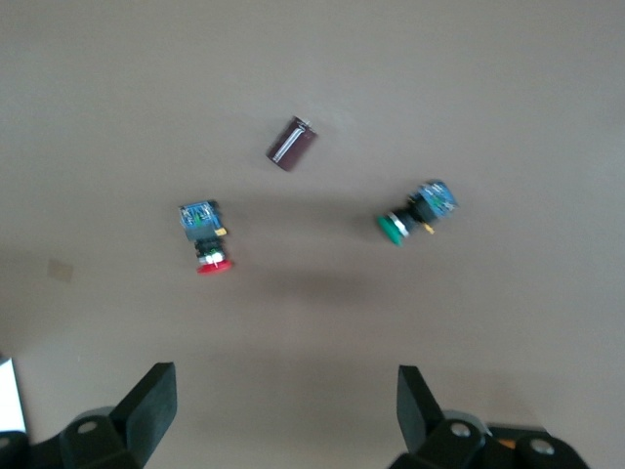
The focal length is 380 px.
<question>In the approach direction, what's the distance between the fingertips and the dark little can @ x=298, y=136 (metres)?</question>
<answer>Roughly 0.242 m.</answer>
<question>From the wrist camera's point of view, how high or low is the dark little can @ x=298, y=136 relative to the gripper's aim (metres)?</question>
<answer>A correction of 0.135 m up.</answer>
